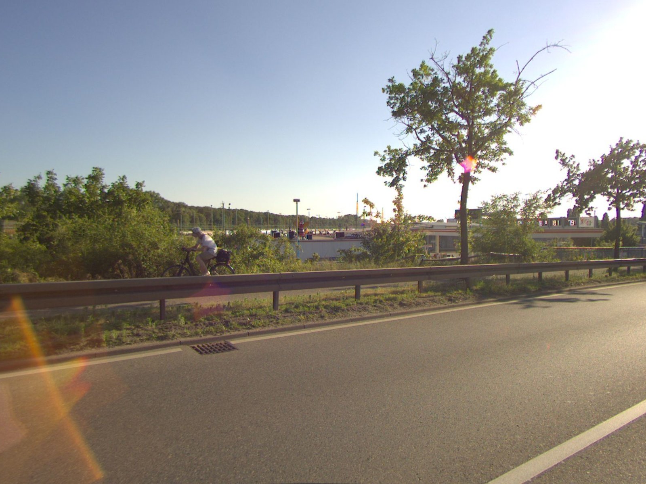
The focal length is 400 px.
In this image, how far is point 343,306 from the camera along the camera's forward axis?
7.38 metres

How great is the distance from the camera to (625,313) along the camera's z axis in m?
8.50

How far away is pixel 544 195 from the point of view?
19.3 meters

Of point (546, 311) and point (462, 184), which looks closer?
point (546, 311)

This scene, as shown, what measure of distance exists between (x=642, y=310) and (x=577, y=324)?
2948mm

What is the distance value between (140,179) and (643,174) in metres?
22.1

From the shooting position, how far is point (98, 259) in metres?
9.09

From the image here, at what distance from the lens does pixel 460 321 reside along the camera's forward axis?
7.03 metres

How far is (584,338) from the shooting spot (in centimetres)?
619

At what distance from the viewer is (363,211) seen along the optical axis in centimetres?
1699

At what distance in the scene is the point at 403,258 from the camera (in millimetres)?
15504

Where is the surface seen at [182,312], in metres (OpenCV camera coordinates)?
(-2.29, 1.11, 6.42)

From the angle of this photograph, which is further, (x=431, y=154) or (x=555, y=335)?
(x=431, y=154)

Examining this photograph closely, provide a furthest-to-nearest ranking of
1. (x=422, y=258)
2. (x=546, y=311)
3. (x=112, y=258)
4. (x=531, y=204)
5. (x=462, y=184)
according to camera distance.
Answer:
1. (x=531, y=204)
2. (x=422, y=258)
3. (x=462, y=184)
4. (x=112, y=258)
5. (x=546, y=311)

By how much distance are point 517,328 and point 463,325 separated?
0.90m

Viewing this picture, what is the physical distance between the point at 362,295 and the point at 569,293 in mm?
6264

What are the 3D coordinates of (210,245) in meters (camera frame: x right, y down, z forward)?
(-2.59, 0.08, 9.16)

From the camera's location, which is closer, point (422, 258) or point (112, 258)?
point (112, 258)

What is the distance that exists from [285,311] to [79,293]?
3.09 m

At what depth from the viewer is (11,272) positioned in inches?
319

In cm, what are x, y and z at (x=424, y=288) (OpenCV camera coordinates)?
(269, 118, 1054)

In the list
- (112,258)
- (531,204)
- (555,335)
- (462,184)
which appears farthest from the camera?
(531,204)

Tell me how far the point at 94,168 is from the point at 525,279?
47.3ft
